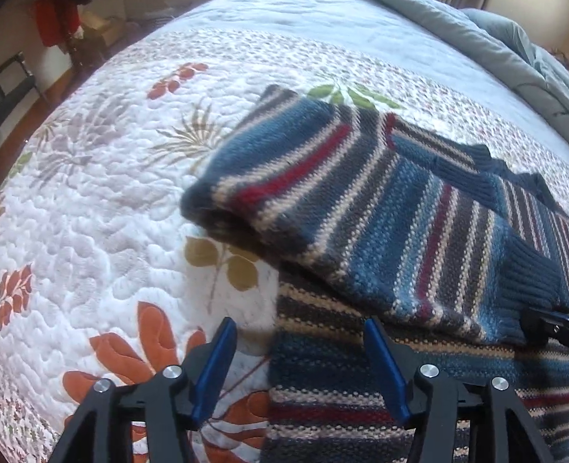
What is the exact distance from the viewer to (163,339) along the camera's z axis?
0.447 feet

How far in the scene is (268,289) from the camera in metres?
0.156

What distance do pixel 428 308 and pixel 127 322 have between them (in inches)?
7.74

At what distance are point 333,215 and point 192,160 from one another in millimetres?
132

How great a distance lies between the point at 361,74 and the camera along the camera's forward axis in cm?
32.1

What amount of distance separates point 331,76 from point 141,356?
36.6 cm

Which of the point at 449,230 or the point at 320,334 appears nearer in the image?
the point at 320,334

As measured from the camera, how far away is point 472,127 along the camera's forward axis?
29.5 centimetres

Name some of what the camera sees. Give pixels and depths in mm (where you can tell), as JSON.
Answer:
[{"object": "white floral quilt", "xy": [91, 227], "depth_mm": 174}, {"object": "grey-blue duvet", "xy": [510, 55]}, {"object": "striped knit sweater", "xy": [384, 236], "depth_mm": 158}]

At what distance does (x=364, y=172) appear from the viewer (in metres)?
0.183

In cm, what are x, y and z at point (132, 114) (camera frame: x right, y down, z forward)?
(-18.3, -14.4, 24.6)

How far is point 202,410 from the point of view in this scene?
0.060m

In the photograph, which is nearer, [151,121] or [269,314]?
[269,314]

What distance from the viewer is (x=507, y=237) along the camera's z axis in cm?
16.3

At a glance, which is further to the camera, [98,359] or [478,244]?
[478,244]

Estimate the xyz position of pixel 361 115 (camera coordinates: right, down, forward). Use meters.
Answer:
(0.076, -0.120, 0.234)

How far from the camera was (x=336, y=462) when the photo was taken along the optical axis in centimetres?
10.0

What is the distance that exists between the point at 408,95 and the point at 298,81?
166 millimetres
